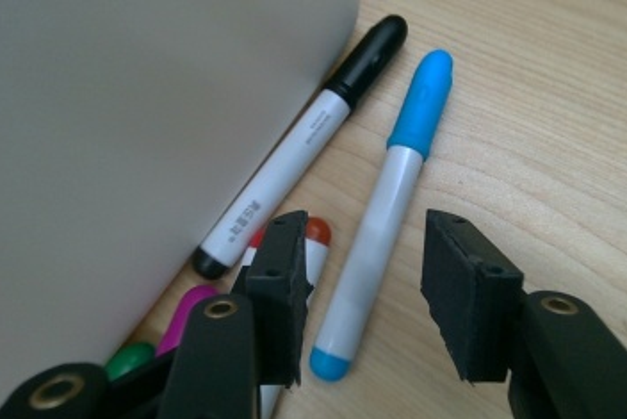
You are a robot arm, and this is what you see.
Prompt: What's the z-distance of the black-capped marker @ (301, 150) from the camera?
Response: 15.3 centimetres.

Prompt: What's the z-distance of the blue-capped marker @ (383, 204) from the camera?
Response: 14.3 centimetres.

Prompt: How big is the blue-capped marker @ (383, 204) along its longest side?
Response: 13.1 centimetres.

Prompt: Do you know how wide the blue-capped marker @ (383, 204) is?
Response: 1.3 centimetres.

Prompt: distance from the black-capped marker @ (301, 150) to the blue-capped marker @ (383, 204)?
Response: 3.9 centimetres.

